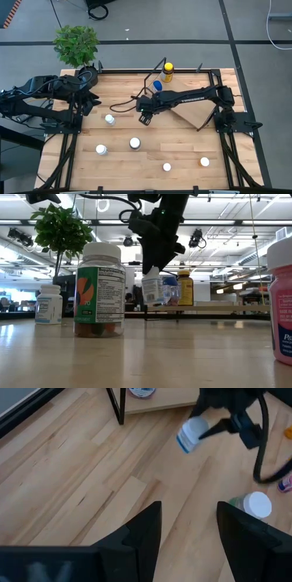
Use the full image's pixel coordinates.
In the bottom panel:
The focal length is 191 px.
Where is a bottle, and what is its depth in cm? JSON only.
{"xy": [191, 433], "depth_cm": 35.3}
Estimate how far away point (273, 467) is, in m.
0.546
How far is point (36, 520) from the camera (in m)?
0.340
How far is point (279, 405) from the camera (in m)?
0.654
